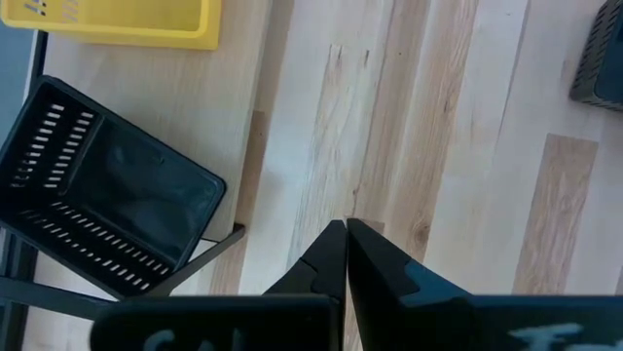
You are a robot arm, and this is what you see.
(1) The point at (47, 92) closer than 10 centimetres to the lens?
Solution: No.
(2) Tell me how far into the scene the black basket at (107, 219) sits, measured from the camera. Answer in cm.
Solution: 28.4 centimetres.
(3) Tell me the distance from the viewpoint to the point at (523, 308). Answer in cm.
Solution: 3.5 centimetres.
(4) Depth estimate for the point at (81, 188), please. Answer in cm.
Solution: 28.2 centimetres.
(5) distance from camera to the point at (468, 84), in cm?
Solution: 30.1 centimetres.
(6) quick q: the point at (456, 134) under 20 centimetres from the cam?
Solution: No.
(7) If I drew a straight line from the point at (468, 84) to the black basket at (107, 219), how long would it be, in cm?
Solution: 36.0 centimetres.
